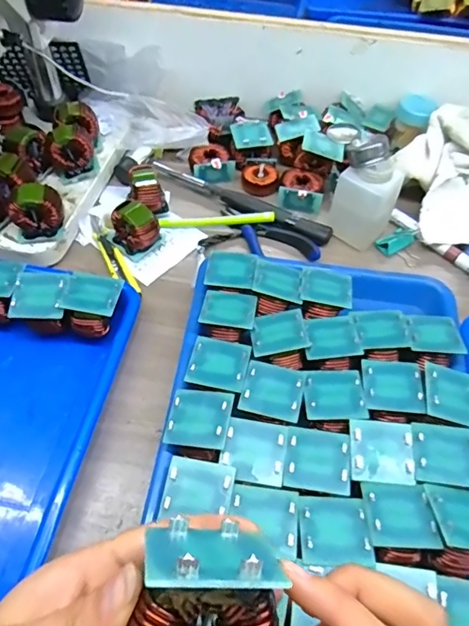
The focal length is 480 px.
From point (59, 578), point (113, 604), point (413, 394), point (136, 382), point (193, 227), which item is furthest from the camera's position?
point (193, 227)

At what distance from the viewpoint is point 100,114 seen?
61.7cm

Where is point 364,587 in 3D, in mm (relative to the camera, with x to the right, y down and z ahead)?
(44, 93, 164)

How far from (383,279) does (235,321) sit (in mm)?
160

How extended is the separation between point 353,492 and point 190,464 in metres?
0.12

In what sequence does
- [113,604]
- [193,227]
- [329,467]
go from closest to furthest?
[113,604] < [329,467] < [193,227]

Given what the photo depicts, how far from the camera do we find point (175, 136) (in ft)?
1.87

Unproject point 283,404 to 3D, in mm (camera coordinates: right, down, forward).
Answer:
(38, 71, 370)

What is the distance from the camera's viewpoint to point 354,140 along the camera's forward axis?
495 millimetres

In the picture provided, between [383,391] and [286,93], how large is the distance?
0.43 meters

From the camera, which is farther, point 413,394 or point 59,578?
point 413,394

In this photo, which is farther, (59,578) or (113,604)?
(59,578)

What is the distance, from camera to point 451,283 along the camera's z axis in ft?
1.73

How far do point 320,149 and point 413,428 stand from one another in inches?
13.55

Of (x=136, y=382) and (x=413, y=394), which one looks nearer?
(x=413, y=394)

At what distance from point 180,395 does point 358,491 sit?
149mm

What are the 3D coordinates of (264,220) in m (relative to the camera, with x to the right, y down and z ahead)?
(0.033, -0.104, 0.536)

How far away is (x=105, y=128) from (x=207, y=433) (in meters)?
0.44

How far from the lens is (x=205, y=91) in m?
0.65

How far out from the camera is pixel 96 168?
55.3 centimetres

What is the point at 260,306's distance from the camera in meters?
0.45

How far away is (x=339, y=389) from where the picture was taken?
381 millimetres

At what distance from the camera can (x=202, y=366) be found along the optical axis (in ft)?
1.28
